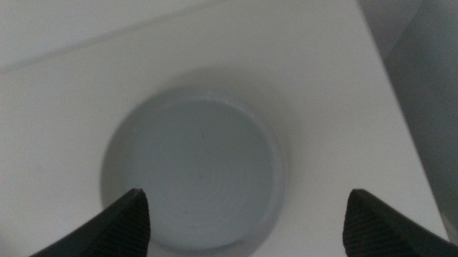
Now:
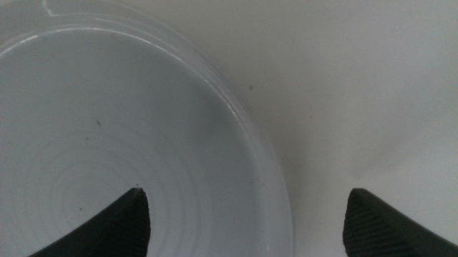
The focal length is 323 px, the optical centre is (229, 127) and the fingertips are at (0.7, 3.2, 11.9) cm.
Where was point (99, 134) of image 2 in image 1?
[202, 141]
